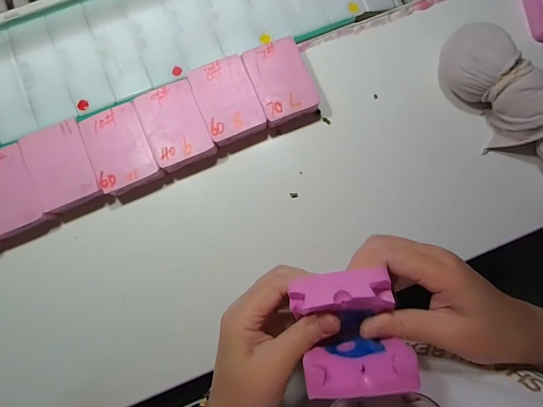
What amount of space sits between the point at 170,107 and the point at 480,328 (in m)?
0.297

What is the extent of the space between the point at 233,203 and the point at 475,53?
26.3 centimetres

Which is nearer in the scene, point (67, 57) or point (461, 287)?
point (461, 287)

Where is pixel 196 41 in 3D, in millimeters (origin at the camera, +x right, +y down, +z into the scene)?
(-75, -163, 335)

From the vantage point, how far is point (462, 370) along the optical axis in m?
0.259

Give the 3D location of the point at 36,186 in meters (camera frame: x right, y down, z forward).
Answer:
(-0.208, -0.015, 0.306)

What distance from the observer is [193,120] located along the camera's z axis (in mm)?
311

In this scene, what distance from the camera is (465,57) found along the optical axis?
0.995 ft

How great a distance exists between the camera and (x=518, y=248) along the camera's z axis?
3.688ft

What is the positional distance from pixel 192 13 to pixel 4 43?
0.187 meters

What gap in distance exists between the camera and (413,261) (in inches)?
9.33

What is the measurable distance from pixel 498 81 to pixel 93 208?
1.274 feet

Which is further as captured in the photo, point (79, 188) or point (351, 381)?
point (79, 188)

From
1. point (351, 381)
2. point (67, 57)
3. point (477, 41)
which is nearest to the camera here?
point (351, 381)

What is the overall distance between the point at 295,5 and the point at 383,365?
32.9cm

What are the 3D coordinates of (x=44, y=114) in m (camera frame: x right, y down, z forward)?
(-0.219, -0.087, 0.330)

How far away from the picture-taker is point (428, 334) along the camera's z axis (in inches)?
9.24

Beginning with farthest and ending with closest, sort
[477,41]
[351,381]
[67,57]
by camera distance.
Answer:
[67,57] > [477,41] > [351,381]

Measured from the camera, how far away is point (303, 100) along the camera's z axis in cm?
31.4

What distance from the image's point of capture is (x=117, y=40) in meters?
0.335

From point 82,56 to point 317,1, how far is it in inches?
9.50

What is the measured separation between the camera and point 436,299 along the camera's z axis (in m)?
0.241
